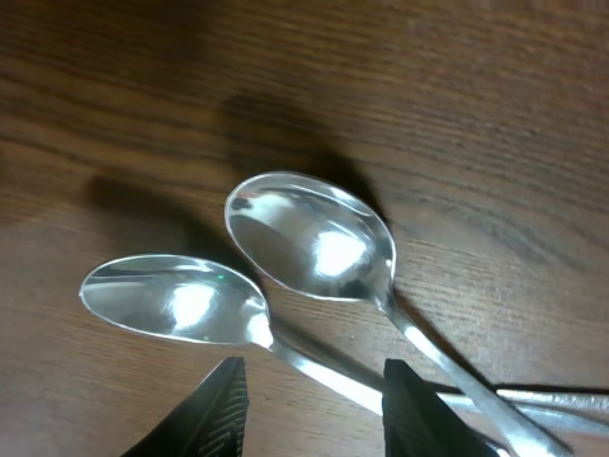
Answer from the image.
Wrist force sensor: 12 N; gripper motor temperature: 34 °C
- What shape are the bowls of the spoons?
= The bowls of the spoons are oval.
- How far apart are the spoons seen at (314, 248) and the point at (357, 69) in real space, point to point? I need it in m.
= 0.058
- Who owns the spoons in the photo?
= The photo can't show who owns the spoons.
- What's the range from the camera to the point at (320, 78)? I need it in m.
= 0.122
- How far away does the spoons seen at (314, 248) sit from the point where this was shot? I need it in m.
= 0.139
- Give me the depth of the point at (425, 317). I need it in m.
= 0.153
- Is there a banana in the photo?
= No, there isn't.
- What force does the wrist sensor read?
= 12 N
